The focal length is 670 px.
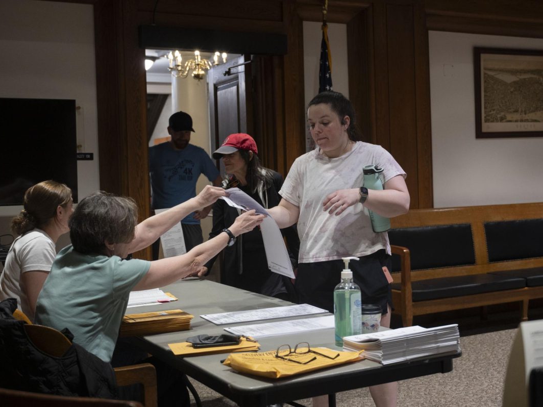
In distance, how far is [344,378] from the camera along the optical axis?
182cm

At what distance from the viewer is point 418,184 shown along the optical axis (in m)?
6.47

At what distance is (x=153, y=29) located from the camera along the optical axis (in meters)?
5.36

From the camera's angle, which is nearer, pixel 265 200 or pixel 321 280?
pixel 321 280

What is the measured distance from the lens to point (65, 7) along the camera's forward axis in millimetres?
5321

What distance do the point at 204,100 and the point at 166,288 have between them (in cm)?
679

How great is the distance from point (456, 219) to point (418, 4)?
209 centimetres

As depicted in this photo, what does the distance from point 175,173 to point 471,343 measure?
2.87 metres

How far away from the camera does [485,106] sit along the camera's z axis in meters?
6.96

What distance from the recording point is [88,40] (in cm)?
540

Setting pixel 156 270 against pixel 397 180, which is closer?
pixel 156 270

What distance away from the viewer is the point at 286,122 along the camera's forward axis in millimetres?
5979

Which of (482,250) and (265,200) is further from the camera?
(482,250)

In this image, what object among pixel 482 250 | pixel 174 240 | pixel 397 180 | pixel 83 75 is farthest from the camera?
pixel 482 250

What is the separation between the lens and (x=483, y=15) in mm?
6733

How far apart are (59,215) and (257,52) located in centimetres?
327

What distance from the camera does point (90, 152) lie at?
5394 millimetres

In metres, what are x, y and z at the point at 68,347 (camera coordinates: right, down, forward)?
(-0.57, 0.41, 1.89)

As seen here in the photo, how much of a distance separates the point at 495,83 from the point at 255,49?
2.80 m

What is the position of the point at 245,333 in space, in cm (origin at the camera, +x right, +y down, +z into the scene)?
(-9, 45, 230)

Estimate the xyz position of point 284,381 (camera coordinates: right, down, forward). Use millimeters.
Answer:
(33, 465, 1747)

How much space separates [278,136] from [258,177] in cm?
217

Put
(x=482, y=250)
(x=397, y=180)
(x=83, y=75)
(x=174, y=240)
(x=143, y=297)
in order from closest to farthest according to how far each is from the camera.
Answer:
(x=397, y=180)
(x=143, y=297)
(x=174, y=240)
(x=83, y=75)
(x=482, y=250)
